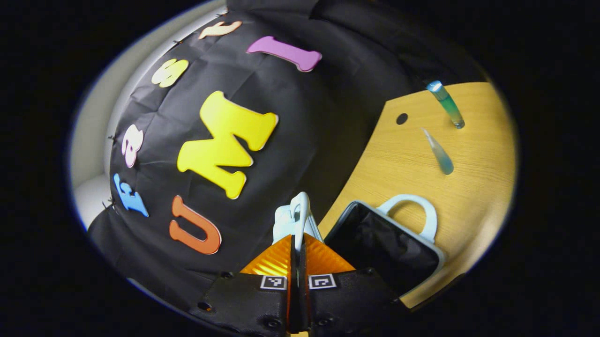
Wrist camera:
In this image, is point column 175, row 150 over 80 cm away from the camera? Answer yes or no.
no
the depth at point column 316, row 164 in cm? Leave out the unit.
45.3
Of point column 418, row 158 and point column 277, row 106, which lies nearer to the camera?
point column 418, row 158
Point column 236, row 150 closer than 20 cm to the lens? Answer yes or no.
no
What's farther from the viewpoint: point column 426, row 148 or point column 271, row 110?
point column 271, row 110
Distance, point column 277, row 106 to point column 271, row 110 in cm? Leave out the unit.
2.4
